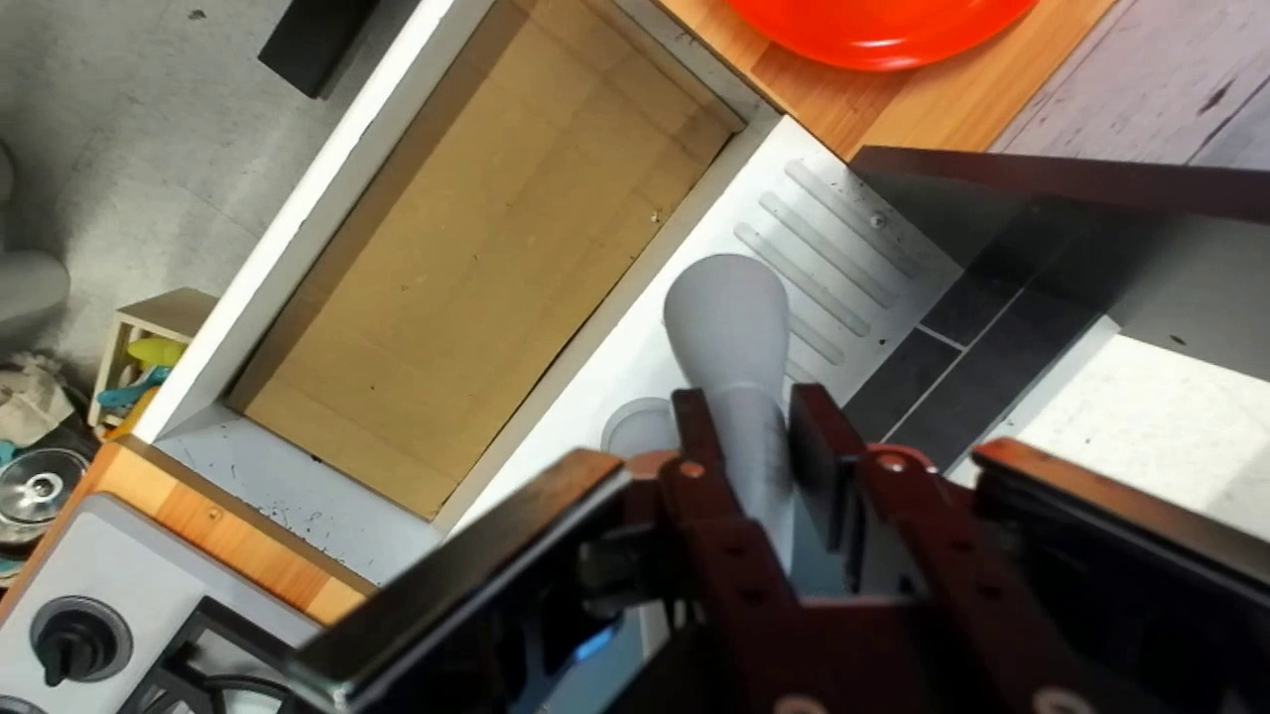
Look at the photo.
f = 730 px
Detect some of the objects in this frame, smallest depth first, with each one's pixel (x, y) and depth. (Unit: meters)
black rectangular object: [1038, 326], 0.273 m
black rectangular object: [898, 384], 0.328 m
open white drawer: [857, 277], 0.341 m
white gas stove: [123, 615], 0.361 m
black rectangular object: [313, 38], 0.766 m
silver pot lid: [35, 487], 0.794 m

